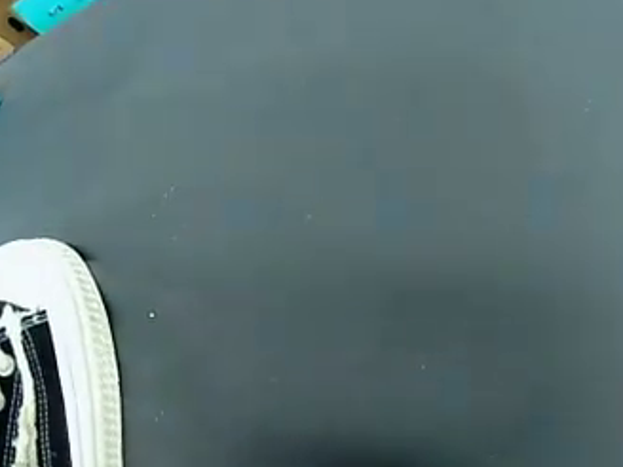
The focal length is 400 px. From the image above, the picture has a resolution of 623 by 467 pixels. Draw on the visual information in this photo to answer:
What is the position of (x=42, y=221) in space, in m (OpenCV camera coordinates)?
(-0.194, -0.022, 0.248)

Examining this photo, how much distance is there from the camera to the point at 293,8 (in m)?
0.25

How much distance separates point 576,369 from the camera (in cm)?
13.4

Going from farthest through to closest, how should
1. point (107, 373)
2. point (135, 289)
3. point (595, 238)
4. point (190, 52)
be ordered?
point (190, 52)
point (135, 289)
point (107, 373)
point (595, 238)

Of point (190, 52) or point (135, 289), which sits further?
point (190, 52)

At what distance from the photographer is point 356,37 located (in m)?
0.23

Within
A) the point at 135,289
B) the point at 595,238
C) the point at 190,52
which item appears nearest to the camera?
the point at 595,238

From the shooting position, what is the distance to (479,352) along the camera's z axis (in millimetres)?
148

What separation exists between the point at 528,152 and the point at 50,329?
249 mm

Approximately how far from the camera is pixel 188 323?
184 mm

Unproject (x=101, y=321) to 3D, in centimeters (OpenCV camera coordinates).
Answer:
(-11.3, 4.2, 19.1)

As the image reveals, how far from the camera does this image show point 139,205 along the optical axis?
0.22m

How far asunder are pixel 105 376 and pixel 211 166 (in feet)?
0.41

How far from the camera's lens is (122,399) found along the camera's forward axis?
0.18 meters

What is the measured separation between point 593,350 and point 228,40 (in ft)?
0.91

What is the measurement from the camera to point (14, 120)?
1.074ft

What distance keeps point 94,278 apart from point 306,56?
0.18 metres

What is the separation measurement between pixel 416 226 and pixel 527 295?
0.06 m

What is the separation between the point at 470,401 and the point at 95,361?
0.588ft

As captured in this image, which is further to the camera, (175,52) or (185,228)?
(175,52)

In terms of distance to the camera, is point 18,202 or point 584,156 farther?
point 18,202

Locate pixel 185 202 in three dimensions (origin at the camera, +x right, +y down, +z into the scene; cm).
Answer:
(-6.8, -1.9, 21.1)

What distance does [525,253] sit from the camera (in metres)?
0.16
